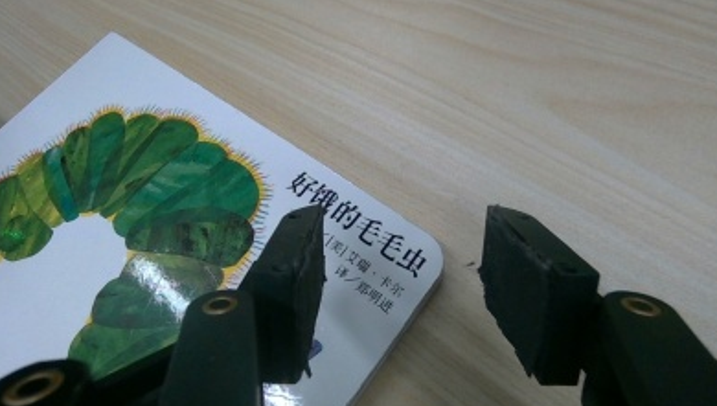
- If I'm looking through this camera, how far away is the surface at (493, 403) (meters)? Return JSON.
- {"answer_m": 0.11}
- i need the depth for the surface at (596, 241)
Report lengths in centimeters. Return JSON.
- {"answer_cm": 12}
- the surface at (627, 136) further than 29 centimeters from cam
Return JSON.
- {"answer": false}
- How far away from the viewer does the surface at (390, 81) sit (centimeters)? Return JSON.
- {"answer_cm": 16}
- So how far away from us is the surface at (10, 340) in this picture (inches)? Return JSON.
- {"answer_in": 6}
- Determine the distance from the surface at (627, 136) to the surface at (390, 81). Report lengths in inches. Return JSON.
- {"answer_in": 3}
